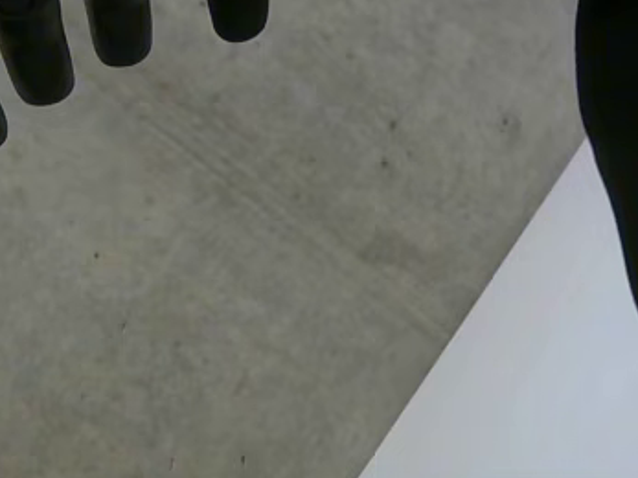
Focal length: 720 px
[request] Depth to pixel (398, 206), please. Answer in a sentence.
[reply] I'd say 71 cm.
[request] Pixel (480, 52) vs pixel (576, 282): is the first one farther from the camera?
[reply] Yes.
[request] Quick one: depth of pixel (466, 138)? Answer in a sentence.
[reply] The camera is 74 cm from pixel (466, 138).
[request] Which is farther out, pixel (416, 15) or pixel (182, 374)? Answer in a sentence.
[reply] The farther one is pixel (416, 15).
